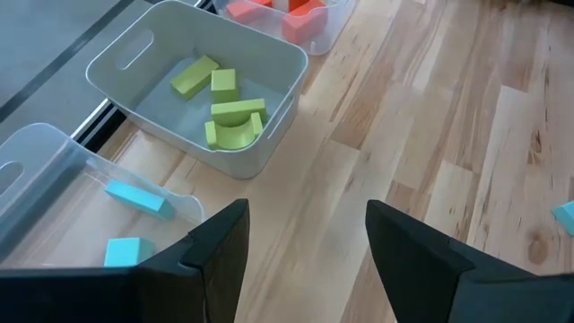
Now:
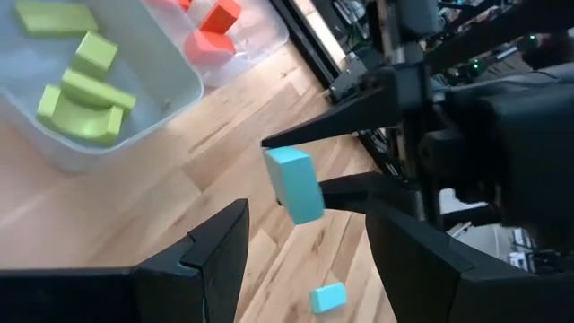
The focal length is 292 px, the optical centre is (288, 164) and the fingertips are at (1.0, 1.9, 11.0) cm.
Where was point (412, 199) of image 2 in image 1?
out of view
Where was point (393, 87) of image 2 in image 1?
out of view
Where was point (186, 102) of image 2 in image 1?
[298, 75]
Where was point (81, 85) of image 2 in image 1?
[224, 111]
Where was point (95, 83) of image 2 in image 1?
[232, 104]
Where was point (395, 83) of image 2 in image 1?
out of view
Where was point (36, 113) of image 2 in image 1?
[208, 145]
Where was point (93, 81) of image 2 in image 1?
[230, 103]
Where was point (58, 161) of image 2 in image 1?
[237, 172]
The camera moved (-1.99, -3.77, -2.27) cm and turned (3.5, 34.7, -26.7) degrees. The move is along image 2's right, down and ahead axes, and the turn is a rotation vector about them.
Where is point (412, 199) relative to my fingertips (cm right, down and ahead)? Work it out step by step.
Match in image 1: out of view, so can't triangulate
Depth ≈ 17.1 cm
Right of the camera = (x − centre x) × depth ÷ focal length = (412 − 288) × 17.1 ÷ 292 = 7.3 cm
Down from the camera = (y − centre y) × depth ÷ focal length = (199 − 164) × 17.1 ÷ 292 = 2.0 cm
From the fingertips = (right, down, depth) − fingertips = (7.3, 2.0, 17.1) − (1.0, 1.9, 11.0) = (6.3, 0.1, 6.1) cm
Between the fingers? no
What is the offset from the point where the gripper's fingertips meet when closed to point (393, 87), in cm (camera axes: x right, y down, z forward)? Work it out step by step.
Match in image 1: out of view, so can't triangulate
Depth ≈ 16.8 cm
Right of the camera = (x − centre x) × depth ÷ focal length = (393 − 288) × 16.8 ÷ 292 = 6.0 cm
Down from the camera = (y − centre y) × depth ÷ focal length = (87 − 164) × 16.8 ÷ 292 = -4.4 cm
From the fingertips = (right, down, depth) − fingertips = (6.0, -4.4, 16.8) − (1.0, 1.9, 11.0) = (5.0, -6.3, 5.8) cm
Between the fingers? no
